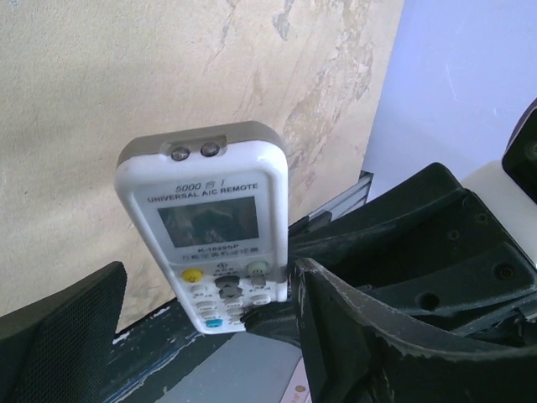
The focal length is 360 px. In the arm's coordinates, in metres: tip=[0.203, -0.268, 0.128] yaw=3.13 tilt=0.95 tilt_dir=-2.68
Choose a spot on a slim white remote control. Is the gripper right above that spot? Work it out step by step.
Slim white remote control: at (203, 176)
Going straight down, the gripper lands at: (212, 263)
Error right in the picture ≈ -0.027 m
Error up in the picture ≈ 0.053 m
Picture right, in the arm's axes = (cos(yaw), sin(yaw)) = (cos(3.13), sin(3.13)) = (-1.000, 0.012)
Picture up, in the arm's axes = (-sin(yaw), cos(yaw)) = (-0.012, -1.000)
Move = error right × picture right + error up × picture up = -0.027 × (-1.000, 0.012) + 0.053 × (-0.012, -1.000) = (0.026, -0.053) m
Target = tip + move = (0.203, -0.268) + (0.026, -0.053) = (0.229, -0.321) m
Distance to move = √(0.026² + (-0.053)²) = 0.059 m
Lined up (within 0.02 m)? 0.059 ≥ 0.02, so no
